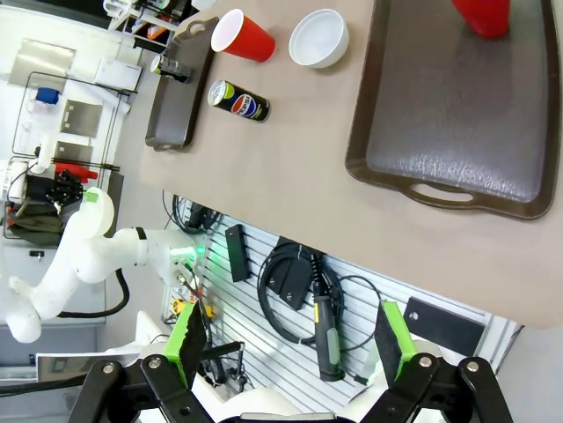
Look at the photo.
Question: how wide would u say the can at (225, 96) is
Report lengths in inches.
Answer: About 1.9 in, judging by the image.

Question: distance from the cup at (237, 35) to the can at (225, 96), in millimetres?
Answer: Straight line: 129 mm.

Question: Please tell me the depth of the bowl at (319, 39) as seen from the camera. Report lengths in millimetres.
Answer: 519 mm or so.

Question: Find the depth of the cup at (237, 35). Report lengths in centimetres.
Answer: Close to 52.1 cm.

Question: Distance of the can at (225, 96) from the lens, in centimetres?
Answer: Approximately 51.6 cm.

